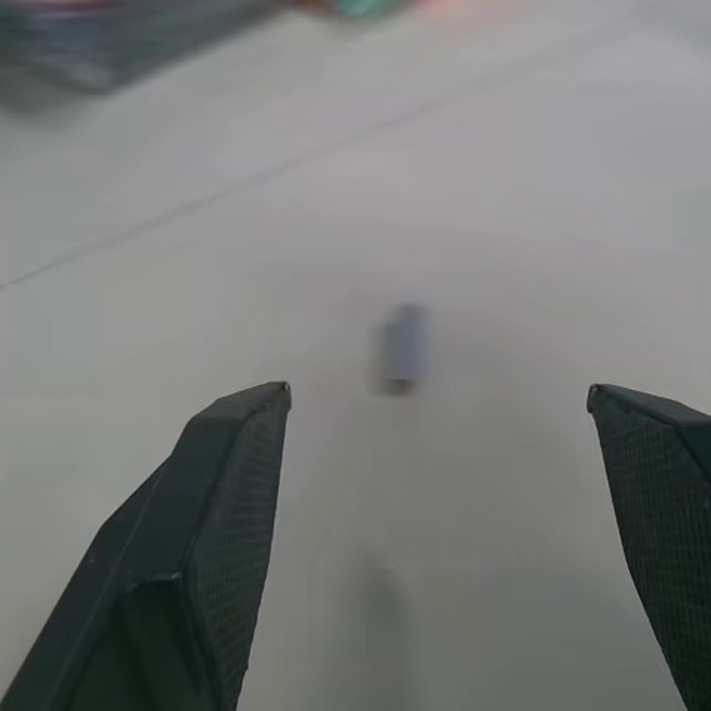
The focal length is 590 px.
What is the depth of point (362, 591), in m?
0.122
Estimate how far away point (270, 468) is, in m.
0.090
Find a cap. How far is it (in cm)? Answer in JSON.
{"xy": [402, 345], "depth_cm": 19.9}
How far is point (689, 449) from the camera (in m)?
0.072
